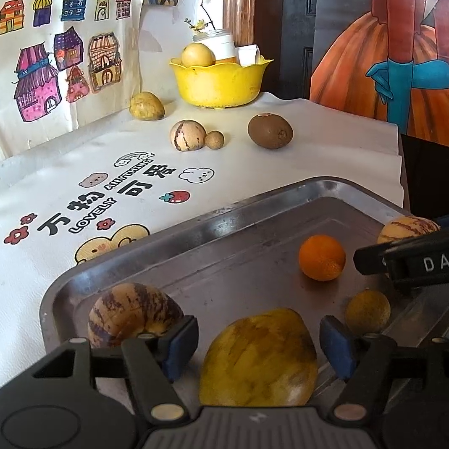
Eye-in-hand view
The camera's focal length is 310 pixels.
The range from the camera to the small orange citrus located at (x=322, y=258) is 0.21 m.
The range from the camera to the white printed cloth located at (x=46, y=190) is 0.33 m.
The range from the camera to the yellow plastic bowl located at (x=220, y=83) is 0.53 m.
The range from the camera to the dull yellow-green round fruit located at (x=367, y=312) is 0.17 m.
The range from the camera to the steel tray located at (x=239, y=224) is 0.27 m.
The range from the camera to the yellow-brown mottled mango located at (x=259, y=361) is 0.11 m.
